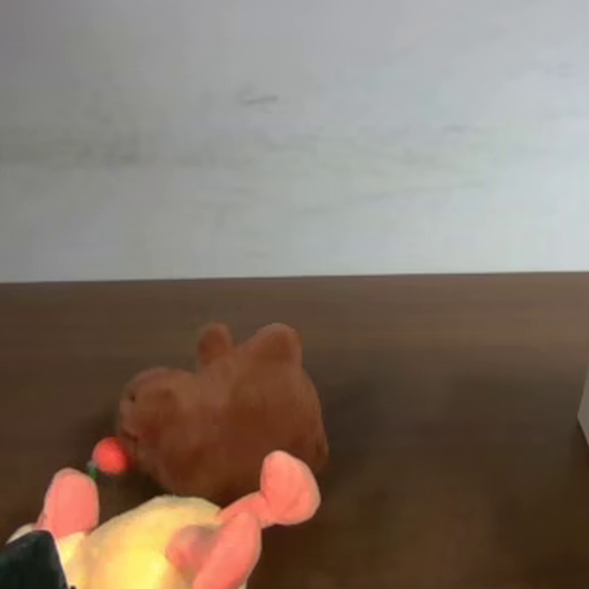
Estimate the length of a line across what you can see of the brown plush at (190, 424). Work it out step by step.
Actual size: about 13.4 cm
Edge pixels: (95, 460), (310, 380)
Apparent size = sqrt((310 - 95)^2 + (460 - 380)^2) = 229 px
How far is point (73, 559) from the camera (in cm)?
25.3
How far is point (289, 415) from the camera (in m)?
0.33
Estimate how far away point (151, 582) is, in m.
0.23
